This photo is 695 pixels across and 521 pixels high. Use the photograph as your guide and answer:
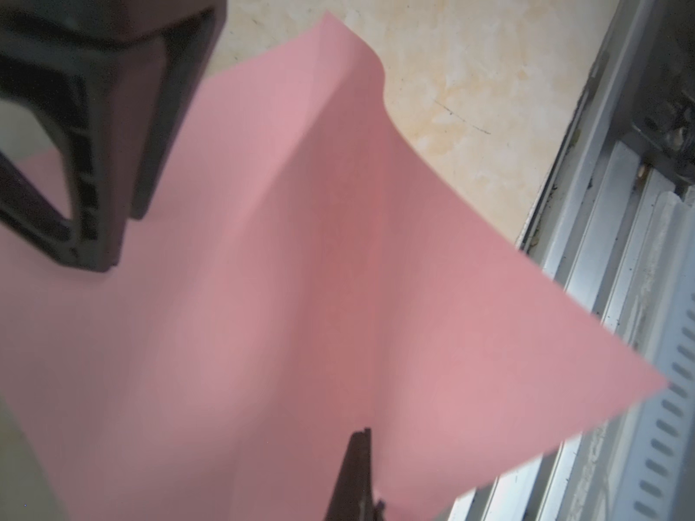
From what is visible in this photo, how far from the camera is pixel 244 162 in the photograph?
0.430ft

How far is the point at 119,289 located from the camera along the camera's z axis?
0.117m

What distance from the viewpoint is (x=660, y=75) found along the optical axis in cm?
17.1

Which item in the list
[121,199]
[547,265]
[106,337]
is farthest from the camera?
[547,265]

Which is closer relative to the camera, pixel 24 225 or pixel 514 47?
pixel 24 225

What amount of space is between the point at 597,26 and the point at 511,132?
102 millimetres

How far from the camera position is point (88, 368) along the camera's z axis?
111 millimetres

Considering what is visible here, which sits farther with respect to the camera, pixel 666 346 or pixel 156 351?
pixel 666 346

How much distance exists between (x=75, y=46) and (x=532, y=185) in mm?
187

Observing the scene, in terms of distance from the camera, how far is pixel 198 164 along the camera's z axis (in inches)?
5.03

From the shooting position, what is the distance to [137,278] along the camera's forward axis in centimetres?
11.8

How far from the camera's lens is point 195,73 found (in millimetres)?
89

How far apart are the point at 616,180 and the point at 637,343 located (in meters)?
0.091

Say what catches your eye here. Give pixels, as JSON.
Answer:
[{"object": "square paper", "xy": [298, 293]}]

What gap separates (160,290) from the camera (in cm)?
11.9

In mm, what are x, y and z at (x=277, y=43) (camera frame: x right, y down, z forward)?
(-32, -95, 144)

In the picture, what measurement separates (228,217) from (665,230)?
251mm

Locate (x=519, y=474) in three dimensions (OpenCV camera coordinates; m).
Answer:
(0.087, 0.101, 0.138)
